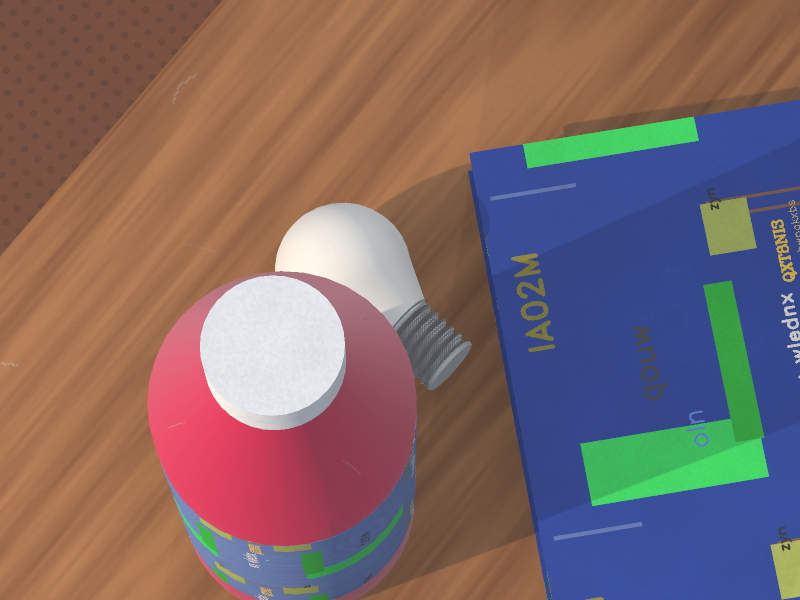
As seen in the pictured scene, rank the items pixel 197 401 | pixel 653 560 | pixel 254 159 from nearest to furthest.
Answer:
pixel 197 401, pixel 653 560, pixel 254 159

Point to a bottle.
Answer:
[288, 436]

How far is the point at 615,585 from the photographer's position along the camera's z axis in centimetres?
71.4

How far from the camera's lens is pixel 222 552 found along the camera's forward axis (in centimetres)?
66.9

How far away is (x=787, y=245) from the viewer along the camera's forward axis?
0.738m

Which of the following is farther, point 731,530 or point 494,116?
point 494,116

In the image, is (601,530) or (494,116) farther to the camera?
(494,116)

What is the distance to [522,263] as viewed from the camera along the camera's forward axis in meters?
0.737

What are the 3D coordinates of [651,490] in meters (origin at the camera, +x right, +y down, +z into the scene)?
(0.064, 0.048, 0.721)

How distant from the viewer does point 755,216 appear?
74.0 centimetres

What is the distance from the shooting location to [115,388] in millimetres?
745

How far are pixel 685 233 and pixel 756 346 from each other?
3.5cm

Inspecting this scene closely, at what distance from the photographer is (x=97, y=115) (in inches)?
56.56

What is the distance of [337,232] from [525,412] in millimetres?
67

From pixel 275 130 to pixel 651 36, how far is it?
10.6 cm

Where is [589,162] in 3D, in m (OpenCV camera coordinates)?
(0.050, -0.036, 0.745)

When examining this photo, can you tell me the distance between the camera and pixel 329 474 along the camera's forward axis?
613 mm

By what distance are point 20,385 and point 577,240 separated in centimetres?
15.1
